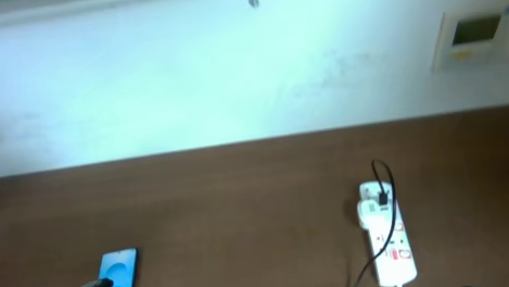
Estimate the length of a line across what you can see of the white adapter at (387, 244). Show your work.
Actual size ≈ 20.6 cm
Opposite edges: (370, 182), (399, 285)
Size in the image = √((399 - 370)² + (285 - 182)²) = 107 px
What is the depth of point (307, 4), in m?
0.621
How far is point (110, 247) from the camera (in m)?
0.728
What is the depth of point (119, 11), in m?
0.606
